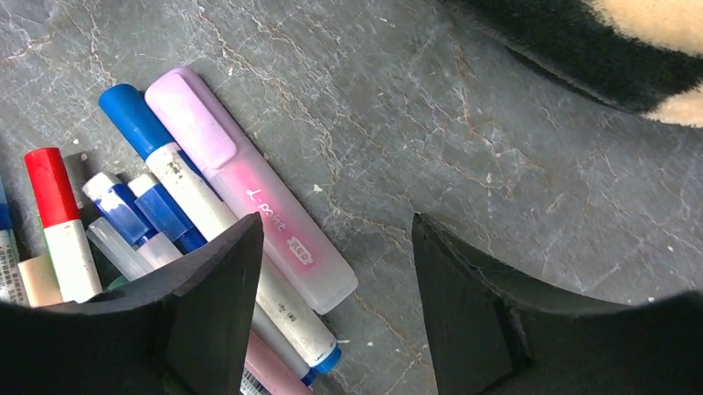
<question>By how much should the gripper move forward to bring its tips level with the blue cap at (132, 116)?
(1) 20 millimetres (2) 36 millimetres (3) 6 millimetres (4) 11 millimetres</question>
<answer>(2) 36 millimetres</answer>
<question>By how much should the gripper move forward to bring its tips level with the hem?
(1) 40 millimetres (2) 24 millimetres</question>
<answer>(2) 24 millimetres</answer>
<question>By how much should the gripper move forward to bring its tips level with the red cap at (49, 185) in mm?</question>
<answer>11 millimetres</answer>
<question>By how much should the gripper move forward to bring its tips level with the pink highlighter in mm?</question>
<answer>11 millimetres</answer>
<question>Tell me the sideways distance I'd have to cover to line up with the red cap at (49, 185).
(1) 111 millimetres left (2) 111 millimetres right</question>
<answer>(1) 111 millimetres left</answer>
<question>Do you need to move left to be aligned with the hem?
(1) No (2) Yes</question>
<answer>(1) No</answer>
